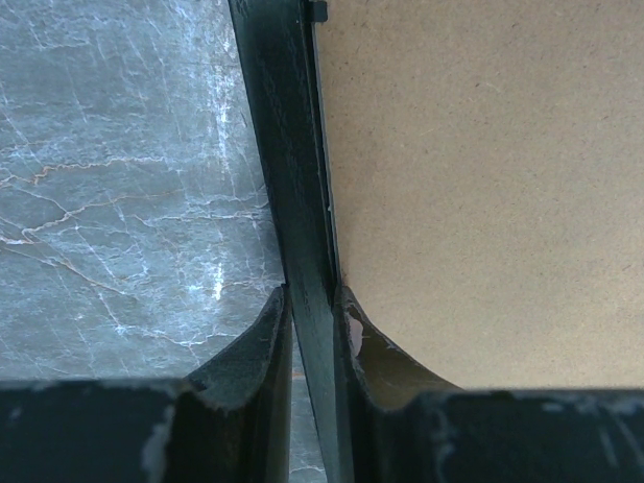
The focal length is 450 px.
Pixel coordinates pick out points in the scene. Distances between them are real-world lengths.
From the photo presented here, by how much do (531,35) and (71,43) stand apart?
114 millimetres

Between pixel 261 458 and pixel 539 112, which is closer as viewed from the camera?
pixel 261 458

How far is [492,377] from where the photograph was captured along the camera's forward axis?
7.58 inches

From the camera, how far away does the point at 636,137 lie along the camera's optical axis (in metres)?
0.127

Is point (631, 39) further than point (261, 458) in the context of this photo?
Yes

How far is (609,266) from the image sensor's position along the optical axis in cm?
15.4

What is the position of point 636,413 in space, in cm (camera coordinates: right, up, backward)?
(2.3, -1.2, -3.2)

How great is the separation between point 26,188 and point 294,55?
0.093m

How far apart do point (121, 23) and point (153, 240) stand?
0.218ft

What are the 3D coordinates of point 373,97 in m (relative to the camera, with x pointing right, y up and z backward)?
(0.013, 0.038, -0.120)

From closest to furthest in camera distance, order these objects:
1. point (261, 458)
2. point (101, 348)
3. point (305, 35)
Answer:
1. point (261, 458)
2. point (305, 35)
3. point (101, 348)

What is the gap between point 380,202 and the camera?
13.9cm

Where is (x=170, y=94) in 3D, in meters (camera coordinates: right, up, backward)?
(-0.040, 0.039, -0.119)

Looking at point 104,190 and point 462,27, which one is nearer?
point 462,27

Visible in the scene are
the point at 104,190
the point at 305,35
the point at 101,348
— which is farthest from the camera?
the point at 101,348

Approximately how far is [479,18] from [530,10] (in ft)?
0.040

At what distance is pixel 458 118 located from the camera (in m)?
0.124

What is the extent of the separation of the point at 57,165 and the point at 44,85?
2.4 centimetres

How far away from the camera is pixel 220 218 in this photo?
0.470 feet

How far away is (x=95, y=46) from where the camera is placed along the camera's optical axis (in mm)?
111

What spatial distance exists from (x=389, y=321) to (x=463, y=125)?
78 millimetres

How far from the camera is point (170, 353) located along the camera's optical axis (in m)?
0.184

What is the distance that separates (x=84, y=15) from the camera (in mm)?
107
